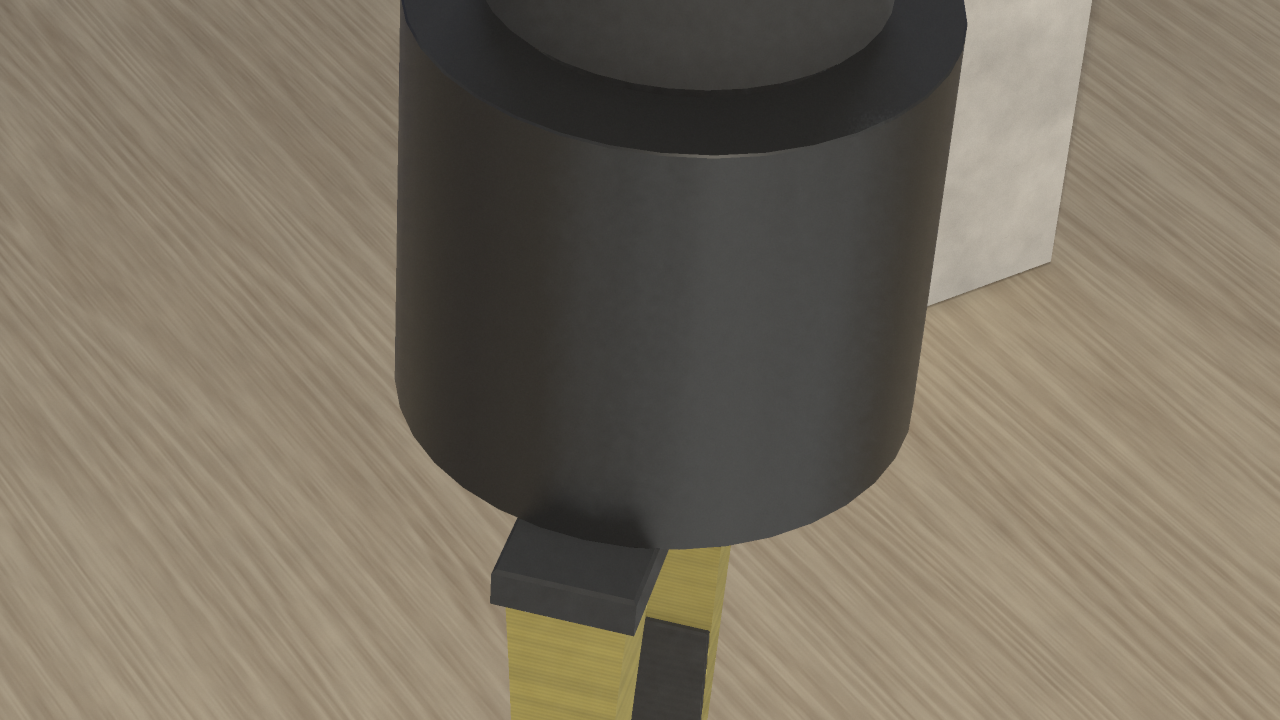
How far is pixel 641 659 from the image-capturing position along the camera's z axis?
1.642 feet

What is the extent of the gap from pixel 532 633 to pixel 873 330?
0.058 m

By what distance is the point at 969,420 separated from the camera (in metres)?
2.155

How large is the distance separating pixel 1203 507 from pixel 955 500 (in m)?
0.163

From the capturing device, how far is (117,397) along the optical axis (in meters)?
2.127

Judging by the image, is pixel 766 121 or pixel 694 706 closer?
pixel 766 121

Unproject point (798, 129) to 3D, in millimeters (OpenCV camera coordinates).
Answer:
(18, -27, 372)

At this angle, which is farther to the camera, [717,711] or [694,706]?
[717,711]

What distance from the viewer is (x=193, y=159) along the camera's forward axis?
2355mm

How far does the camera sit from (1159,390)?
2.192m

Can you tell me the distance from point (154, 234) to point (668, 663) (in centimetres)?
181.7

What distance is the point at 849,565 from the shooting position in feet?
6.659

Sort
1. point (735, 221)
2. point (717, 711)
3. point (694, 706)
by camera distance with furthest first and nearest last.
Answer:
point (717, 711) > point (694, 706) > point (735, 221)

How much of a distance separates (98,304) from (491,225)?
186.0 centimetres

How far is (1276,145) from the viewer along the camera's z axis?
8.024 ft

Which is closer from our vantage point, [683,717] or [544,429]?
[544,429]

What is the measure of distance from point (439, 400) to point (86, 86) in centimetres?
206.8

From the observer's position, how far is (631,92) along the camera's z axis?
376 millimetres

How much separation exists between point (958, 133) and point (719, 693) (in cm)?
45.8

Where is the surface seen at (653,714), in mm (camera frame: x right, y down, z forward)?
(2, 56, 507)

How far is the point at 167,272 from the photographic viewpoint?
7.355 ft

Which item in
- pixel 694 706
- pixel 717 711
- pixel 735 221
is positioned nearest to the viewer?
pixel 735 221

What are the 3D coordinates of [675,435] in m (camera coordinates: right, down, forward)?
(0.004, 0.009, 0.392)
